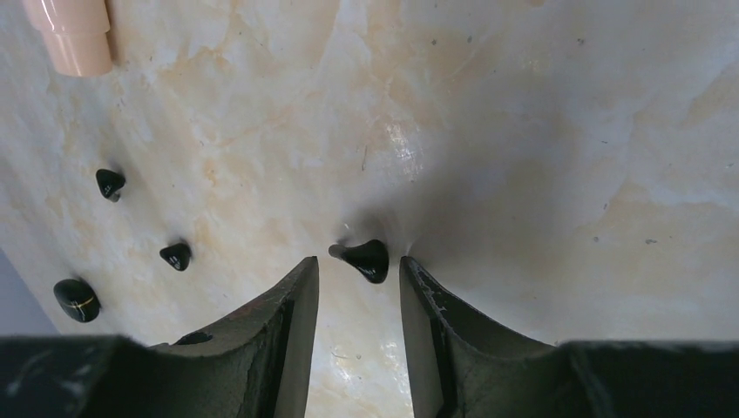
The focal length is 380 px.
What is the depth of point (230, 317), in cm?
8.8
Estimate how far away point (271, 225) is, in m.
0.188
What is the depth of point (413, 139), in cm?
12.8
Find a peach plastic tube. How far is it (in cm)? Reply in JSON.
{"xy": [70, 22], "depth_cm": 17.0}
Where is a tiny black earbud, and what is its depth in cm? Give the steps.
Pixel: (368, 257)
Edge pixels: (354, 267), (373, 240)
Size in the image = √((373 - 354)² + (267 - 240)²) = 33 px
Physical size ≈ 1.4 cm
Depth = focal length × physical size / size in the image = 380 × 1.4 / 33 = 16.1 cm
